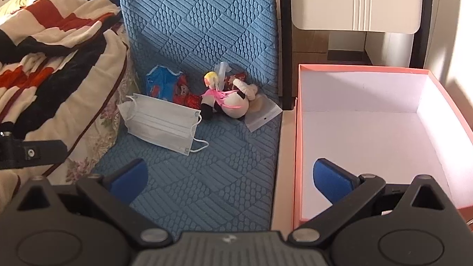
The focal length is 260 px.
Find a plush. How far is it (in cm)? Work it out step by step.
Pixel: (233, 102)
Opposite edges: (202, 95), (250, 100)
Span in pixels = √((250 - 202)² + (100 - 95)²) = 48 px
Real span ≈ 10.6 cm
Distance = focal length · real span / span in pixels = 260 · 10.6 / 48 = 57.4 cm
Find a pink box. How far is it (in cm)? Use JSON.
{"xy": [392, 123], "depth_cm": 49.0}
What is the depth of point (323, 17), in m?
0.481
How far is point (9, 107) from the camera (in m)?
0.373
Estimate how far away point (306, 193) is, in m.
0.391
